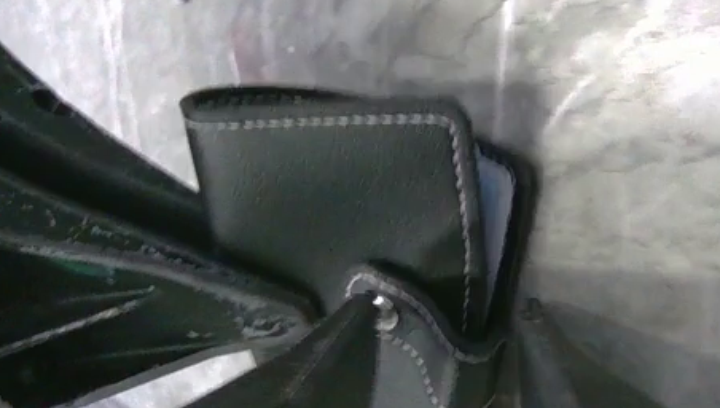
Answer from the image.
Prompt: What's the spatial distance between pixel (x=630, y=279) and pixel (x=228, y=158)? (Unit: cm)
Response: The distance separating pixel (x=630, y=279) and pixel (x=228, y=158) is roughly 8.8 cm.

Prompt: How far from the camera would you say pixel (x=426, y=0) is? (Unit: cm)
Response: The camera is separated from pixel (x=426, y=0) by 15.5 cm.

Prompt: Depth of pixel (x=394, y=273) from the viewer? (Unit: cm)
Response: From the viewpoint of this photo, pixel (x=394, y=273) is 15.5 cm away.

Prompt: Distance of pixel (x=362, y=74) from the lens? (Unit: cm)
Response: In this image, the depth of pixel (x=362, y=74) is roughly 18.4 cm.

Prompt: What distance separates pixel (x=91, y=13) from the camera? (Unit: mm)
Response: Seen from the camera, pixel (x=91, y=13) lies at a depth of 380 mm.

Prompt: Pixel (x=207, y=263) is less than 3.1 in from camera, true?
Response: no

